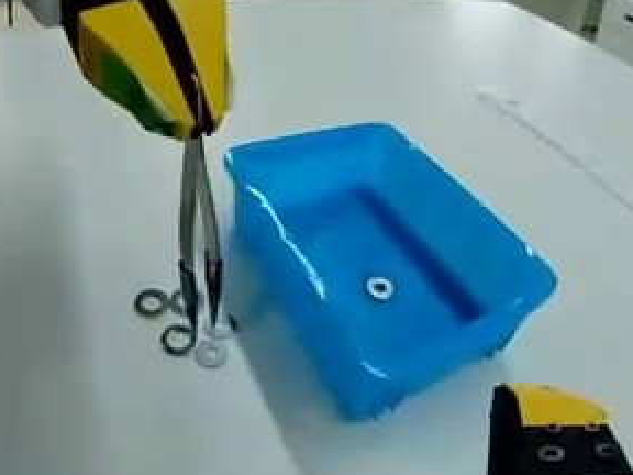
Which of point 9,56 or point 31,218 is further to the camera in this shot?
point 9,56

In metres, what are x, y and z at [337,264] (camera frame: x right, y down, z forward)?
(0.013, 0.017, 0.279)

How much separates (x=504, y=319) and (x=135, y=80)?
0.582ft

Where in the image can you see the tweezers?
(187, 221)

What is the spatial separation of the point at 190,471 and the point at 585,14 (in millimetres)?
3828

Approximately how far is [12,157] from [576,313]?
0.442 metres

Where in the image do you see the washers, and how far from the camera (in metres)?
(176, 341), 0.226 metres

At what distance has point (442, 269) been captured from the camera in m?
0.282

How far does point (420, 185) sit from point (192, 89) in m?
0.197

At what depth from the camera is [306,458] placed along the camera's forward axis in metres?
0.190

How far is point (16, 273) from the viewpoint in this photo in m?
0.235

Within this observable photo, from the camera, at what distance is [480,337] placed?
189 mm

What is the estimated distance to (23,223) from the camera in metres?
0.267

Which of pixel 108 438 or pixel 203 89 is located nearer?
pixel 203 89

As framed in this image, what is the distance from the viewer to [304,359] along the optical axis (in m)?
0.230

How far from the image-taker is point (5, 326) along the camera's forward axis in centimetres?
20.7

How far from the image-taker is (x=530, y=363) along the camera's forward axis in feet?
0.792

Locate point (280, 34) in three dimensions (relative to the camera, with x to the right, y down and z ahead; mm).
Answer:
(-45, -281, 601)

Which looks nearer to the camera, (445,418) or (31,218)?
(445,418)
